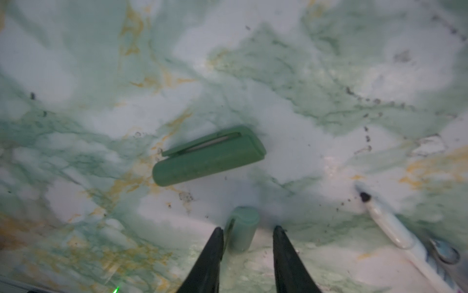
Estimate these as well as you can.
Is the pale green cap near 241,228 more than 4 centimetres in width?
(A) Yes (B) No
B
Along whichever side is longest, how long is the pale green cap near 241,228?
(A) 1.5 centimetres (B) 0.5 centimetres (C) 2.7 centimetres (D) 0.9 centimetres
C
Range to the dark green cap near 208,157?
(A) 13.9 centimetres (B) 7.6 centimetres (C) 46.9 centimetres (D) 25.5 centimetres
B
